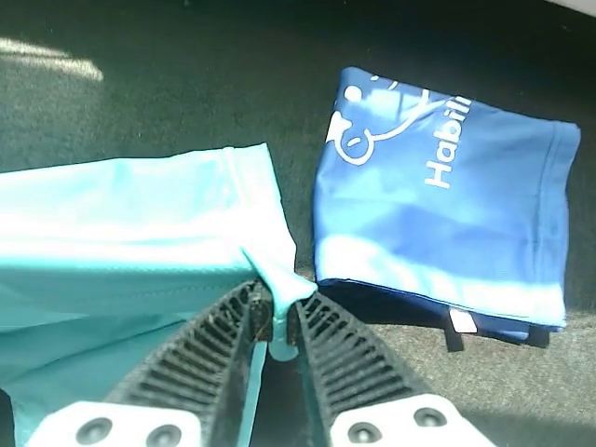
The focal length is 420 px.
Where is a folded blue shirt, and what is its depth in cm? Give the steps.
Location: (447, 223)
Opposite edges: (317, 172), (567, 236)
Span in the image = sqrt((567 - 317)**2 + (236 - 172)**2) = 258 px
Actual span ~ 18.1 cm
Distance = focal length * actual span / span in the image = 420 * 18.1 / 258 = 29.5 cm
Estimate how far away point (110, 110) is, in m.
0.274
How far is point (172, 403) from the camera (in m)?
0.085
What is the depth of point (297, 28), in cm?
32.5
